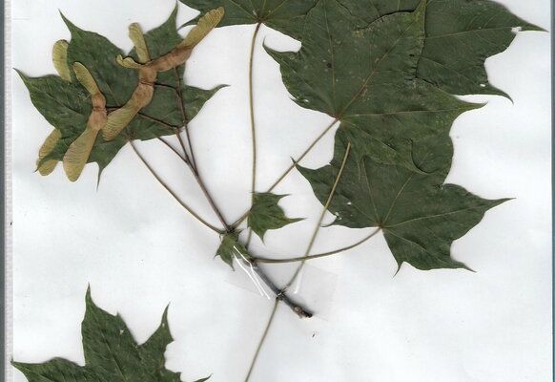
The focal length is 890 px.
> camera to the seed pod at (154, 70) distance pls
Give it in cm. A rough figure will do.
44 cm.
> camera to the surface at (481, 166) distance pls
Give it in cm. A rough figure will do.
44 cm.
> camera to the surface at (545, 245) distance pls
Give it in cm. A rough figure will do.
44 cm.
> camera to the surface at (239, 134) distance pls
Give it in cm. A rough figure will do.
46 cm.
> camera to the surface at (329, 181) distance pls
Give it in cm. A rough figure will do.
44 cm.
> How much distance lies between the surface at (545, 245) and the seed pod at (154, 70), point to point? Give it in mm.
212 mm.
